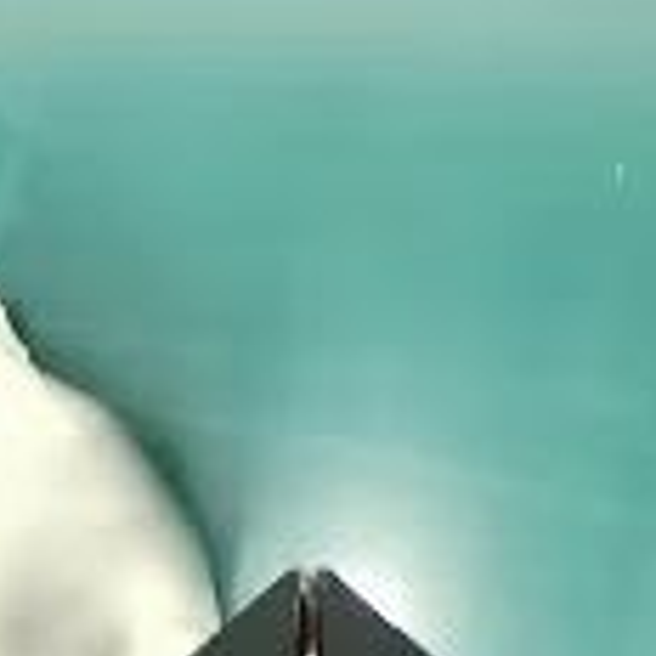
Query: What's the distance to the surface at column 291, row 319 from the camera position in cm? Roughly is fine. Answer in a sentence.
Result: The distance from the camera to the surface at column 291, row 319 comes out to 55 centimeters.
Query: The surface at column 387, row 613 — depth in cm? Roughly is fine. Answer in a sentence.
Result: The picture puts the surface at column 387, row 613 at a depth of 50 centimeters.
Query: What depth would a depth sensor at the camera report for the surface at column 336, row 330 in cm? Roughly is fine. Answer in a sentence.
Result: The surface at column 336, row 330 is at a depth of 54 centimeters.
Query: Depth to the surface at column 443, row 551, please. Give it in cm. Roughly is fine. Answer in a sentence.
Result: The depth of the surface at column 443, row 551 is 50 centimeters.
